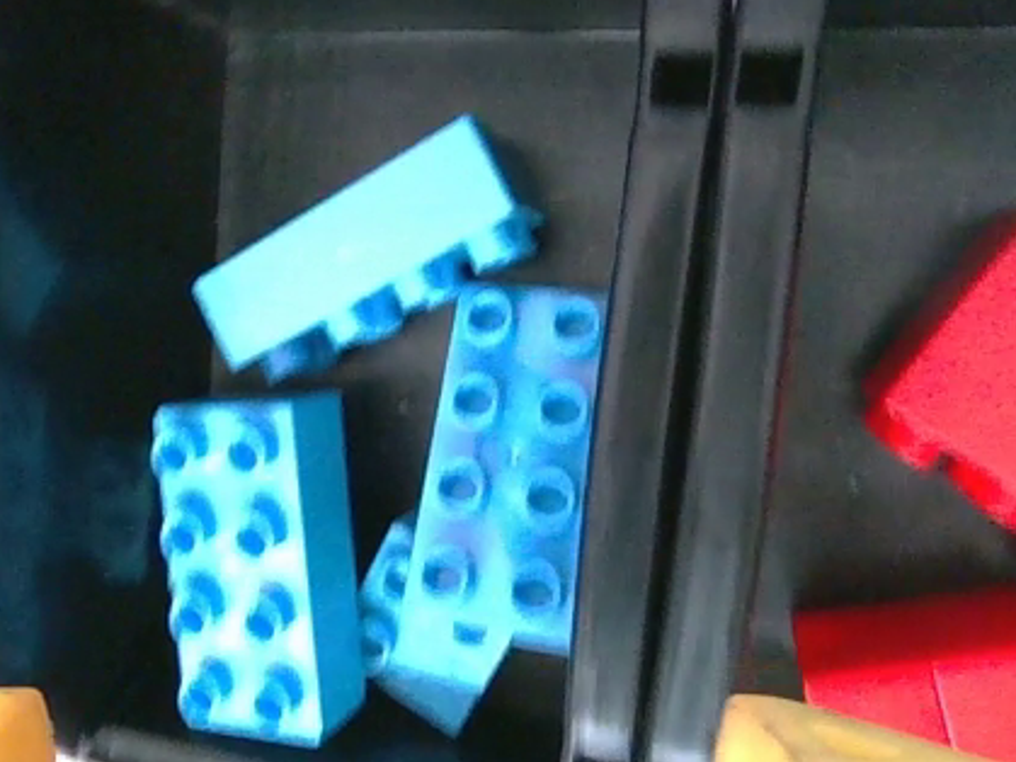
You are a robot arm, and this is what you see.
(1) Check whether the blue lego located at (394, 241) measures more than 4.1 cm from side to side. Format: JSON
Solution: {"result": false}
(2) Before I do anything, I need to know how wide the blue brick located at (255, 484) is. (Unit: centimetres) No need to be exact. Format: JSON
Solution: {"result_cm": 4}
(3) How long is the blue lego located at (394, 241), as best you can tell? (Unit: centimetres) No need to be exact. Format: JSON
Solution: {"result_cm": 6}
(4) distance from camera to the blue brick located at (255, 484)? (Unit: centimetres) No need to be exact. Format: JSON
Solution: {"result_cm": 18}
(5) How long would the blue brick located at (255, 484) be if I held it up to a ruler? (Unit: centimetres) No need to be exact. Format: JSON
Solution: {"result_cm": 7}
